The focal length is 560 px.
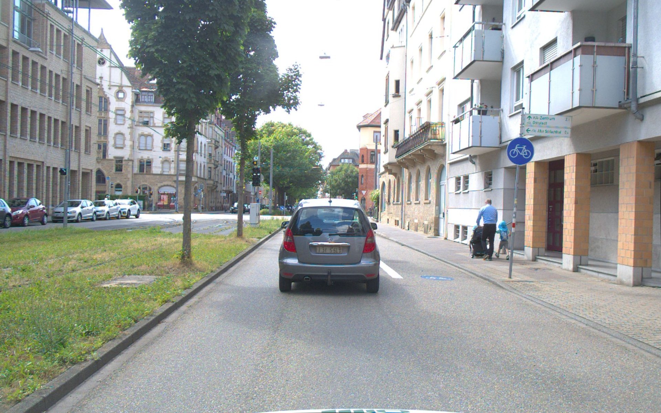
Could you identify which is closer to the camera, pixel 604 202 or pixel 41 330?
pixel 41 330

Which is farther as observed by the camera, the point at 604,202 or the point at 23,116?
the point at 23,116

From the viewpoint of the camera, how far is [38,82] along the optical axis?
39.2 m

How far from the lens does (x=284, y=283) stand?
30.5 feet

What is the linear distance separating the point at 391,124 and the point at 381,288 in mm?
32458

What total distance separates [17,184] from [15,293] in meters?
33.2

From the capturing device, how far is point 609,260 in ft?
48.1

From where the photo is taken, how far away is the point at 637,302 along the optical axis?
926cm

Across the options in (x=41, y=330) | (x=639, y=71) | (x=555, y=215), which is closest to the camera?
(x=41, y=330)

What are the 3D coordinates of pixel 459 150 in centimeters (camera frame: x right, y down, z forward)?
(470, -189, 2105)

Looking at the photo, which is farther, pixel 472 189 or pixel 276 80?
pixel 472 189

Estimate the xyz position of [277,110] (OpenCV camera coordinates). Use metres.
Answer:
(-2.18, -3.32, 20.86)

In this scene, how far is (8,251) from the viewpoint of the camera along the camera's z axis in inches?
566

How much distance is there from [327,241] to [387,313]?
1.83 m

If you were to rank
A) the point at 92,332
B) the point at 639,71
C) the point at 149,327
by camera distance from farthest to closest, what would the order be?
the point at 639,71 → the point at 149,327 → the point at 92,332

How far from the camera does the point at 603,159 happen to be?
15279 millimetres

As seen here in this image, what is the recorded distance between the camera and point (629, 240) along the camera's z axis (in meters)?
11.5

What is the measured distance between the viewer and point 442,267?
14696 mm

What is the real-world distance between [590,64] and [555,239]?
327 inches

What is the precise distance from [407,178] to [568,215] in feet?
80.5

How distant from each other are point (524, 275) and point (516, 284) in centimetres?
132

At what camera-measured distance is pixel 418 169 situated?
3490cm

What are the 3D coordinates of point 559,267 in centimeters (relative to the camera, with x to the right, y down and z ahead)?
(579, 160, 1435)
